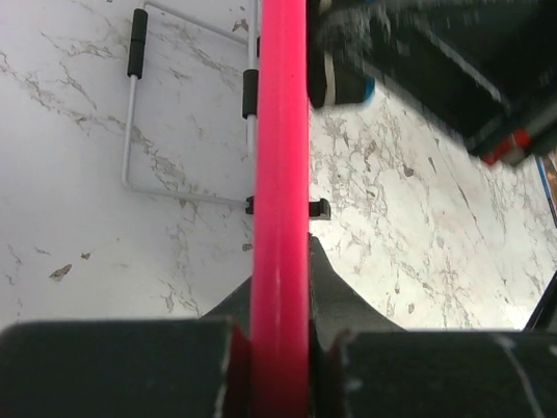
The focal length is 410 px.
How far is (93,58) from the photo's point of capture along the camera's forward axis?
29.0 centimetres

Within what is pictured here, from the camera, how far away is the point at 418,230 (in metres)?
0.437

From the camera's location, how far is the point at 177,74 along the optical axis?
32.3 centimetres

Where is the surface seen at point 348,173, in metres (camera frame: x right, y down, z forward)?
(0.069, -0.035, 0.399)

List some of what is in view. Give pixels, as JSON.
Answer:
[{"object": "white wire stand", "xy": [131, 122]}]

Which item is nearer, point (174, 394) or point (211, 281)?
point (174, 394)

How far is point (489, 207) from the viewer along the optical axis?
525 millimetres

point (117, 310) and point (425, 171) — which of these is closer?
point (117, 310)

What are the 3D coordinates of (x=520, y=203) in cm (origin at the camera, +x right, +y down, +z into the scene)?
(35.2, -0.8, 57.2)

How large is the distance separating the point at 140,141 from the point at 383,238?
244 millimetres

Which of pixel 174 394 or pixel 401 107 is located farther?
pixel 401 107

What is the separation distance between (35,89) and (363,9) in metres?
0.226

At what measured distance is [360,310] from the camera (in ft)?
0.271

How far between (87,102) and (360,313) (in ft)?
0.872

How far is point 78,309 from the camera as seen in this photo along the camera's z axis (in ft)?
0.832

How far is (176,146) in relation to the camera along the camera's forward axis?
309 mm

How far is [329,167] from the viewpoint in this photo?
0.387m

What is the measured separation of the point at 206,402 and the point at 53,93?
29.2 cm
